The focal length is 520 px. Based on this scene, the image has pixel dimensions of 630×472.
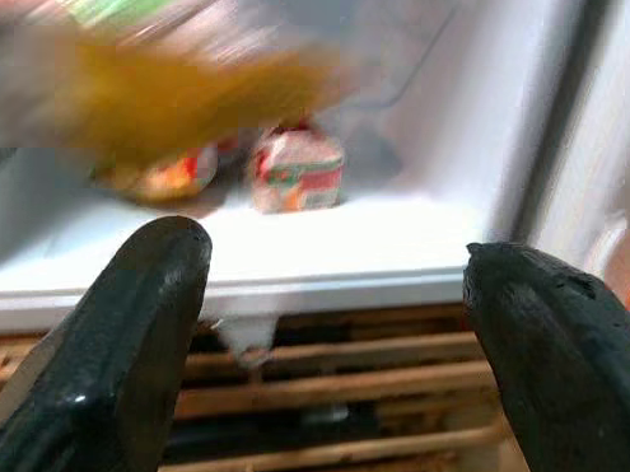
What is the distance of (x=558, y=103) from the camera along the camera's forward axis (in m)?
0.300

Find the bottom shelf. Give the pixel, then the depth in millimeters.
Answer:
(325, 249), 398 millimeters

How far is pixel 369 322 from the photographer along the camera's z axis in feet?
1.329

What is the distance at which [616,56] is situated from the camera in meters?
0.242

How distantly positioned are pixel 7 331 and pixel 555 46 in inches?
15.49

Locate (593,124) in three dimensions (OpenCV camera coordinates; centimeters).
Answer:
(13.9, -5.6, 25.9)

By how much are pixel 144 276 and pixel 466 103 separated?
0.360 m

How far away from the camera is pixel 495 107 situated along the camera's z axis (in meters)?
0.348

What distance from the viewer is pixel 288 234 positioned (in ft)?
1.346

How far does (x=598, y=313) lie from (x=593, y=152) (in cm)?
21.3

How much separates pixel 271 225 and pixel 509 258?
0.337m

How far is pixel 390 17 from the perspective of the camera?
457 millimetres

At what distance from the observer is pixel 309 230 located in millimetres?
418

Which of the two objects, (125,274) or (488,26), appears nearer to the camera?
(125,274)

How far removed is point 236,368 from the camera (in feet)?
1.168

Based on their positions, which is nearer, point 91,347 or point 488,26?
point 91,347

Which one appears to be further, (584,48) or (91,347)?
(584,48)

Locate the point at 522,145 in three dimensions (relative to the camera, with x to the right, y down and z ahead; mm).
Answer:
(131, -57, 327)
